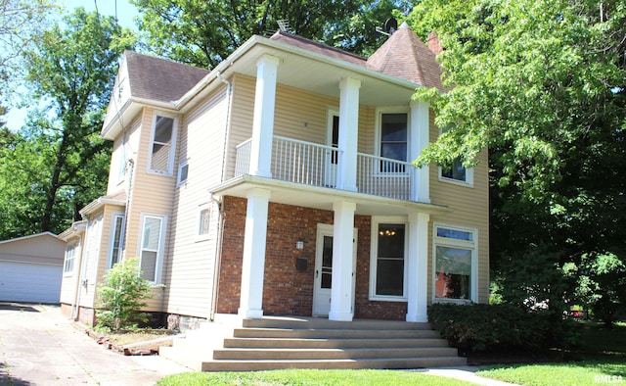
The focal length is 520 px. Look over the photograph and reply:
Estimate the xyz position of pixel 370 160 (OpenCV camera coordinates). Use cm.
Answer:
(149, -85, 1349)

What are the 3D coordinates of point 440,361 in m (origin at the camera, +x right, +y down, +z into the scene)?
(2.62, 3.44, 10.64)

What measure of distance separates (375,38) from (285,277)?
58.5ft

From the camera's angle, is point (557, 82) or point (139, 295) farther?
point (139, 295)

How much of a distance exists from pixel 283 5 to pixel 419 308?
764 inches

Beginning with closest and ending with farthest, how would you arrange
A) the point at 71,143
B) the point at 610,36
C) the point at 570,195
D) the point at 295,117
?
the point at 610,36
the point at 295,117
the point at 570,195
the point at 71,143

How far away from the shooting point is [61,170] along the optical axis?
33125 millimetres

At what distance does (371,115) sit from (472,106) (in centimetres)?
336

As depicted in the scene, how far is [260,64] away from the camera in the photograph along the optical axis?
1116 cm

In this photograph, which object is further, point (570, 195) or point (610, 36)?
point (570, 195)

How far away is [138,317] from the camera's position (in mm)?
13211

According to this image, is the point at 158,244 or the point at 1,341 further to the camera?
the point at 158,244

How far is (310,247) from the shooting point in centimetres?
1254

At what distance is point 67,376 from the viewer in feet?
25.0

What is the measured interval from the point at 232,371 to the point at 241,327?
3.84ft

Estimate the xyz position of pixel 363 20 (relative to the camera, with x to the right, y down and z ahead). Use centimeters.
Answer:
(250, -855, 2567)

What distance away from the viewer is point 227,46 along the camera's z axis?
88.5ft

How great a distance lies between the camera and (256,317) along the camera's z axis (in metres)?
10.0

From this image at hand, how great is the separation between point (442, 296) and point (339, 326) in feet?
13.4

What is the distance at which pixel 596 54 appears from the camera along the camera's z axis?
1007cm

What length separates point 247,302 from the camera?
10.1m

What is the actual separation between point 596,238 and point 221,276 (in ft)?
37.4

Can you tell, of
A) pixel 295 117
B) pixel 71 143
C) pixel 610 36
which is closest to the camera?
pixel 610 36
